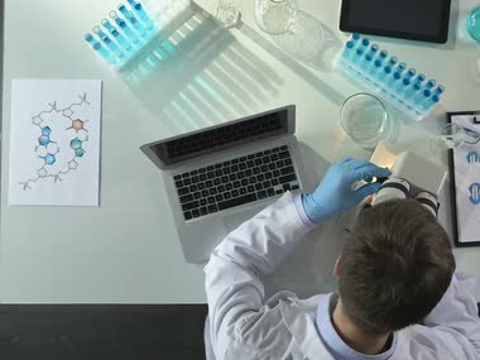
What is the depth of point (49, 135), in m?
1.161
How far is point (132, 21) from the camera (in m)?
1.145
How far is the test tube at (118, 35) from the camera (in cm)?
114.6
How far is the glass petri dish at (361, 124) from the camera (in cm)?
116.5
